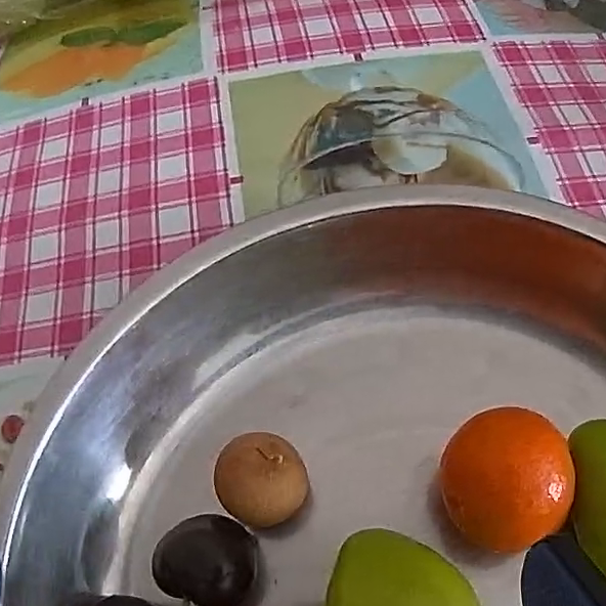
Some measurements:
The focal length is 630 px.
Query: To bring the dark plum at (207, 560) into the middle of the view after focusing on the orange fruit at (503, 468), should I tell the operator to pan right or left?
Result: Left.
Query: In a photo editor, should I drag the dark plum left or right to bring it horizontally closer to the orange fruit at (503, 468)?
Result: Right.
